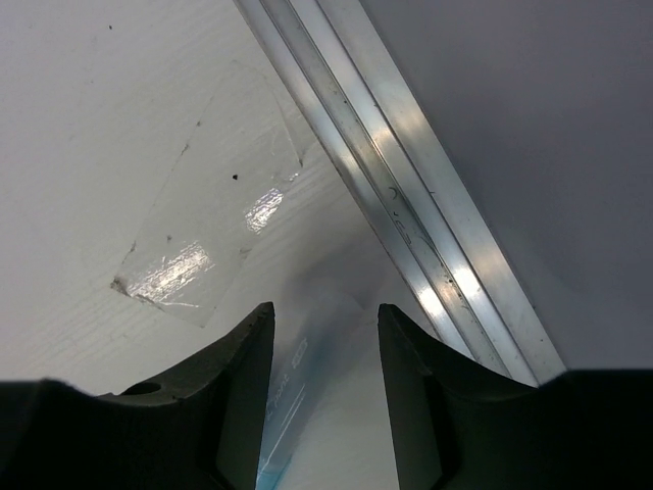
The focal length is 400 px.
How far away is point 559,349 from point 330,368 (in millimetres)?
96

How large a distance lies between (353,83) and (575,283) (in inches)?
4.72

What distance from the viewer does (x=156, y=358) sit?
176 mm

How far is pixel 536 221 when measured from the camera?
0.16 meters

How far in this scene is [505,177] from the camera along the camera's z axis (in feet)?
0.51

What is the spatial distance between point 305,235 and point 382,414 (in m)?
0.09

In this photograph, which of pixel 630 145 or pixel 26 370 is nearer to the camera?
pixel 630 145

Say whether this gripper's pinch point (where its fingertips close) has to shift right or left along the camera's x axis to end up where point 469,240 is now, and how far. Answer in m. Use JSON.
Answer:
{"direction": "right", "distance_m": 0.058}

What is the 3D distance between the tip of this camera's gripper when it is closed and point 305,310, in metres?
0.02

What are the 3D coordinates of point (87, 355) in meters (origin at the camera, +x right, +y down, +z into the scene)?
(-0.110, 0.048, 0.179)

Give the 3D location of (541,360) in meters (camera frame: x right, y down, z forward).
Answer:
(0.089, 0.048, 0.169)

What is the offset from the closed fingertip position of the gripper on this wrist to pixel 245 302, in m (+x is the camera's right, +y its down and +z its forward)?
(-0.034, 0.000, 0.020)

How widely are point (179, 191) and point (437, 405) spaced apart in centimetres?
13.3

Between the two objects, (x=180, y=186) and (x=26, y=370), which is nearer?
(x=180, y=186)

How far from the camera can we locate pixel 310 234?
0.529 ft

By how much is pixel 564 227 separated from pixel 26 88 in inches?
8.72

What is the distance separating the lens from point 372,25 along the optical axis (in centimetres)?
14.8

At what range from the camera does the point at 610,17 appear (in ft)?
0.49

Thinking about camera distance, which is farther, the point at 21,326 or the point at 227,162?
the point at 21,326

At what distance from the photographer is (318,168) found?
6.16 inches

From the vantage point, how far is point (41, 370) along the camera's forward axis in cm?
18.2

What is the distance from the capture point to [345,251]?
0.531 feet

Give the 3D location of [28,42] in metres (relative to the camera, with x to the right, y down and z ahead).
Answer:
(-0.118, -0.080, 0.154)

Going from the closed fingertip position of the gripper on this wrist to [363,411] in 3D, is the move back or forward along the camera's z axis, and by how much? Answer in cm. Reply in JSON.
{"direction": "forward", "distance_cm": 2.6}

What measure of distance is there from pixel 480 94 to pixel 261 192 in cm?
9.2
